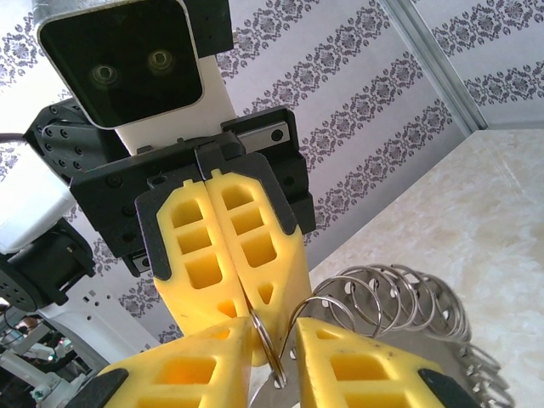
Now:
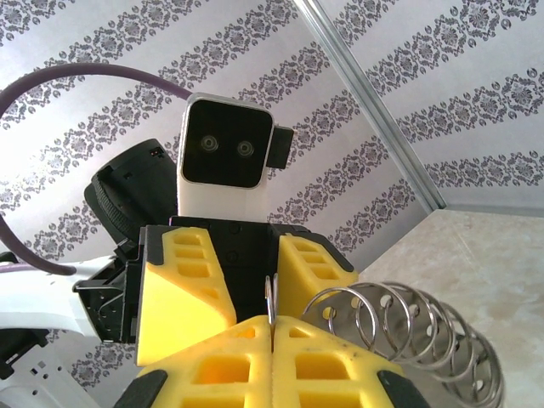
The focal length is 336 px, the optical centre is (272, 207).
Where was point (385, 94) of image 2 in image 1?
[420, 0]
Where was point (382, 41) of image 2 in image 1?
out of view
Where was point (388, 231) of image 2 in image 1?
[422, 158]
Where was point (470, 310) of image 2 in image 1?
[511, 232]
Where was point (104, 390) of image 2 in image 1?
[150, 320]
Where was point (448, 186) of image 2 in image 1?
[491, 103]
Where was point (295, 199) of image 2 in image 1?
[320, 129]
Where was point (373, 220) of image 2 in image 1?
[405, 147]
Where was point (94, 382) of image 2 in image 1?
[140, 313]
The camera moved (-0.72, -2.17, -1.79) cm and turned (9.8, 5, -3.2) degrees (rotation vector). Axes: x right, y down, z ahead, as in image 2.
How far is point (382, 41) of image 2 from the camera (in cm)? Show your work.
Match in image 1: out of view, so can't triangulate
Depth by eye: about 67.9 cm
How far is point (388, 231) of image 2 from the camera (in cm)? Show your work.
Match in image 1: (422, 158)
Lens distortion: small
Corrected for the turn = (422, 158) rotated by (-9.8, -5, 3.2) degrees = (388, 224)
Shift in y = 224 - 231 = -7 px, too small to triangulate
Depth by eye: about 86.1 cm
